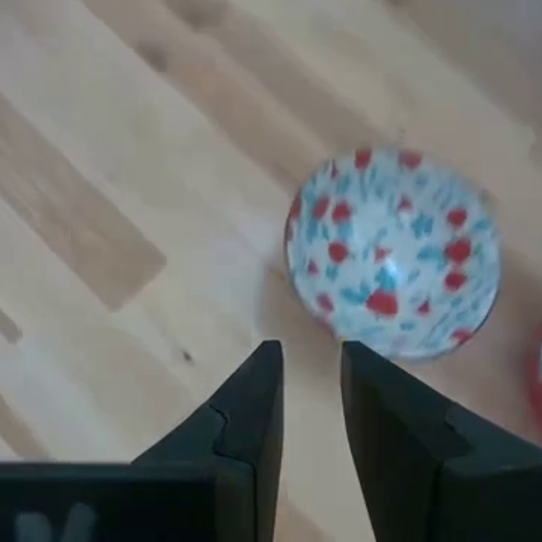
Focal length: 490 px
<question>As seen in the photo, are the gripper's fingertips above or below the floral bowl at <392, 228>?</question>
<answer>In the photo, the gripper's fingertips are below the floral bowl at <392, 228>.</answer>
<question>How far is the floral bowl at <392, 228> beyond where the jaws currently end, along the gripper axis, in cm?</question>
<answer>Looking down the gripper's axis, the fingertips are behind the floral bowl at <392, 228> by 20.3 centimetres.</answer>
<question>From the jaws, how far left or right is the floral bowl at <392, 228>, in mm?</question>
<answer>The horizontal offset in the image from the tool tip to the floral bowl at <392, 228> is 69 millimetres right.</answer>
